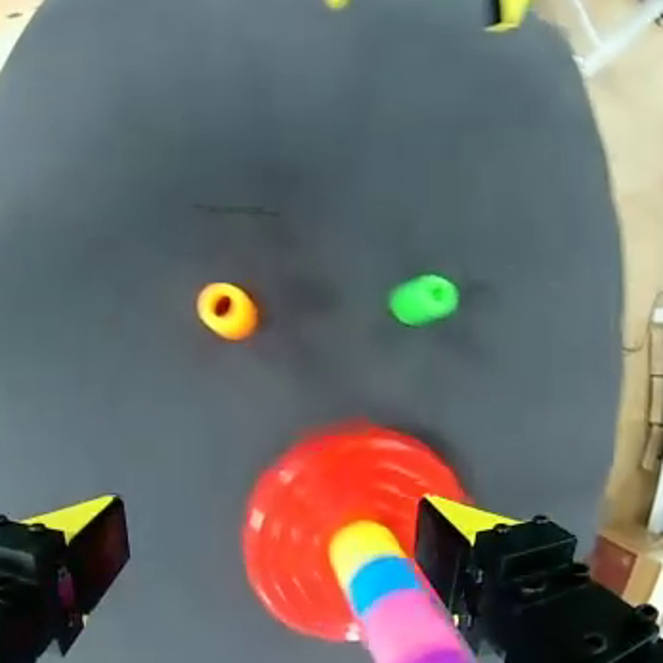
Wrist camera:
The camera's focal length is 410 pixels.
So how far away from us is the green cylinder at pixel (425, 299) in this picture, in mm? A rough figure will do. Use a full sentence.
The green cylinder at pixel (425, 299) sits 240mm from the camera.
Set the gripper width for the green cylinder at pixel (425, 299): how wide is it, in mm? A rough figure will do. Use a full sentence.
The physical width of the green cylinder at pixel (425, 299) comes out to 29mm.
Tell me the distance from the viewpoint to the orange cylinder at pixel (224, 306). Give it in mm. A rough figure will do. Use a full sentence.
In camera coordinates, the orange cylinder at pixel (224, 306) has a depth of 242mm.
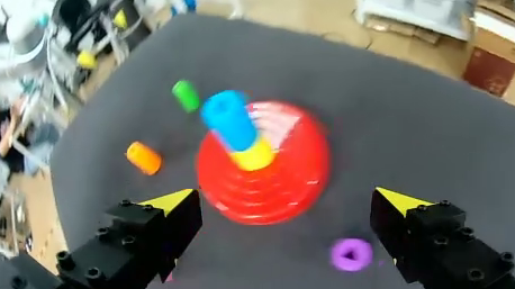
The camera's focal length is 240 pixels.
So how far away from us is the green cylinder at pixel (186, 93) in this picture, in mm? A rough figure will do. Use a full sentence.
The green cylinder at pixel (186, 93) sits 369mm from the camera.
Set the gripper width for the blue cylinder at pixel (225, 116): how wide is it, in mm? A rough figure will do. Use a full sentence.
The physical width of the blue cylinder at pixel (225, 116) comes out to 40mm.
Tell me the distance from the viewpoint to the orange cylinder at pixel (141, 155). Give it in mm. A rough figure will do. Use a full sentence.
In camera coordinates, the orange cylinder at pixel (141, 155) has a depth of 303mm.
